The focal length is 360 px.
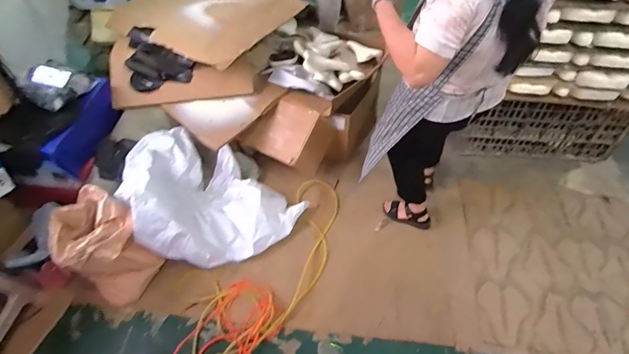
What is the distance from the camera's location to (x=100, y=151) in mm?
1725

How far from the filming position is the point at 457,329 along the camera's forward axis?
4.625 ft

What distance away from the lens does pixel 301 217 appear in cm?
184.3

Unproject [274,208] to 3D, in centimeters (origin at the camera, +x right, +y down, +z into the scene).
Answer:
(-19.5, 15.6, 174.1)

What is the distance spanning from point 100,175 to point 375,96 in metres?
1.70

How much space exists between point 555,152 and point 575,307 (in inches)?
36.03

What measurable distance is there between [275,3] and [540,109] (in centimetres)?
157.0

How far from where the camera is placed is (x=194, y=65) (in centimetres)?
190.0

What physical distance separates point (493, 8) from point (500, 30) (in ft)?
0.21

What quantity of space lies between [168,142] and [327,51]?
3.638 feet

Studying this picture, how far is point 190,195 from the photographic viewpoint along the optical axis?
1804 mm

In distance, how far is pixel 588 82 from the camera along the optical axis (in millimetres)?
1584

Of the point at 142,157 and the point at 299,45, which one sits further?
the point at 299,45

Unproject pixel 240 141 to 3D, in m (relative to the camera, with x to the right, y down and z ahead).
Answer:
(-0.400, -0.190, 1.925)

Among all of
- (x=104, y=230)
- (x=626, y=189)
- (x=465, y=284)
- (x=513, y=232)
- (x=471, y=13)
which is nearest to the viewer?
(x=471, y=13)

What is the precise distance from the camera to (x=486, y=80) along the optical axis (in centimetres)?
100.4

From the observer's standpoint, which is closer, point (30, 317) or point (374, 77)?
point (30, 317)

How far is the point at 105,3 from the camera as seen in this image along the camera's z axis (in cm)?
217.7

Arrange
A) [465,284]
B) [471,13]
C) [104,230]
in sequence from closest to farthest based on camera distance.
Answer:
[471,13]
[104,230]
[465,284]

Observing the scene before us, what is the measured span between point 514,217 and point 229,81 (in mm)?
1609

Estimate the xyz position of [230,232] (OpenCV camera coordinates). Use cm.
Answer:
(-40.1, 26.4, 169.8)

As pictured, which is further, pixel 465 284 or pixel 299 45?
pixel 299 45

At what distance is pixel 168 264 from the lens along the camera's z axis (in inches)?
63.54
